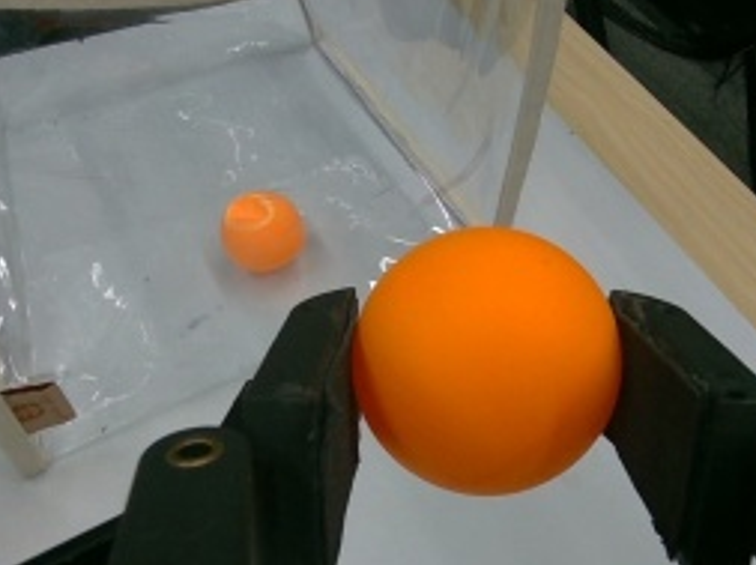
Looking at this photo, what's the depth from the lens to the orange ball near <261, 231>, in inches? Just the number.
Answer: 12.0
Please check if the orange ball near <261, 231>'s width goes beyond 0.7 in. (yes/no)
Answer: Yes
